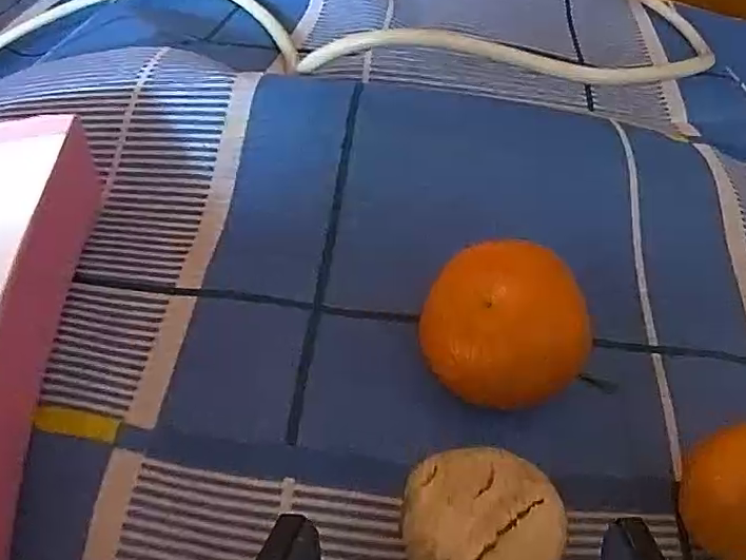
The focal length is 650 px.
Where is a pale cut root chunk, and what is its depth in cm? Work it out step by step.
Pixel: (483, 539)
Endpoints: (402, 538), (568, 523)
Apparent span = √((568 - 402)² + (538 - 523)²) = 167 px
Actual span ≈ 3.1 cm
Depth = focal length · actual span / apparent span = 650 · 3.1 / 167 = 12.1 cm
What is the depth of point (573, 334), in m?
0.14
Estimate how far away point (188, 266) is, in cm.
17.0
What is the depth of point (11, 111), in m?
0.19
